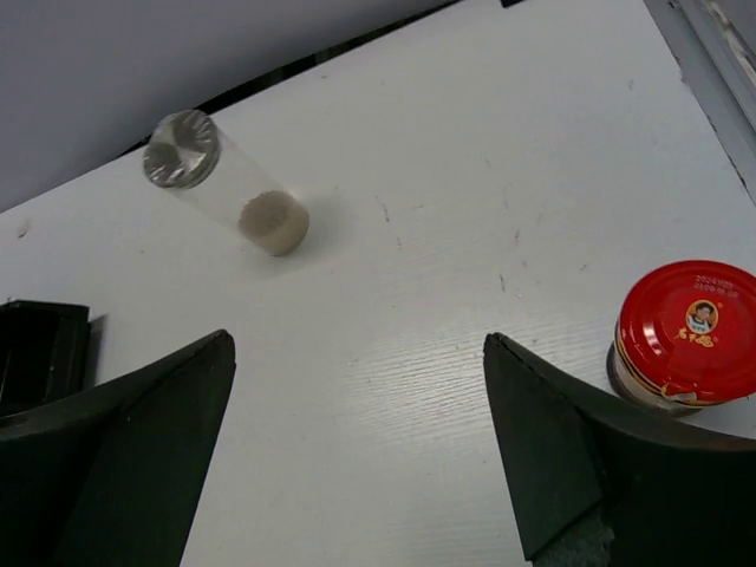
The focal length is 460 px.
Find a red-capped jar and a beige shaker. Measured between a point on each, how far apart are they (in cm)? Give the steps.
Red-capped jar: at (684, 337), depth ≈ 20.5 cm
Beige shaker: at (232, 183), depth ≈ 38.1 cm
Difference across the image ≈ 28.0 cm
Depth difference = 38.1 − 20.5 = 17.6 cm
Straight-line distance = √(difference across the image² + depth difference²) = √(28.0² + 17.6²) = 33.1 cm
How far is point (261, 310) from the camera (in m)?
0.468
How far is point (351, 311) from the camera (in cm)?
42.9
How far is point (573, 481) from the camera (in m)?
0.083
